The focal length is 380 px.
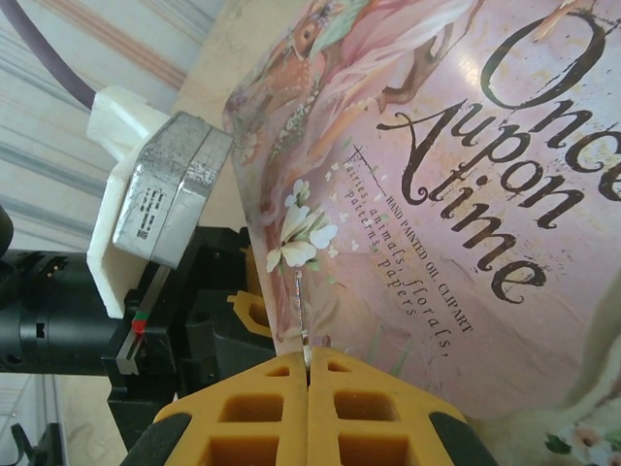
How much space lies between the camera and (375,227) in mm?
113

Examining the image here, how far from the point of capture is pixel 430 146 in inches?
4.29

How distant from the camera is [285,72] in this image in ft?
0.59

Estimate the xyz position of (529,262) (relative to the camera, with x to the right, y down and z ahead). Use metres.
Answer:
(0.047, 0.007, 0.080)

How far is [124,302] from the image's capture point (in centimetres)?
14.6

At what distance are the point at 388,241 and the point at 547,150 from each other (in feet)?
0.14

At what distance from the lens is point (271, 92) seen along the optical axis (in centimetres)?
18.3

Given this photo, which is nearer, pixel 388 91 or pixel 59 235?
pixel 388 91

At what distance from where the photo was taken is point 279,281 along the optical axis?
138 mm

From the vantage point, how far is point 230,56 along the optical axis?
0.49 meters

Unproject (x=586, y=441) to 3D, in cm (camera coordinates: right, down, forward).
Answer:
(4.7, 3.6, 6.4)

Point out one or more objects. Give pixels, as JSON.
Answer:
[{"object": "key", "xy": [299, 308]}]

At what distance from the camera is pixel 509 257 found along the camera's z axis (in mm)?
83

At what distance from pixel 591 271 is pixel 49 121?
0.69 meters

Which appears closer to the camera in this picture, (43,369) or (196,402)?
(196,402)

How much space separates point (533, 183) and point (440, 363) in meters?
0.05

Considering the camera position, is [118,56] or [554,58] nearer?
[554,58]

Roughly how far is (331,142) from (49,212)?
0.62 m
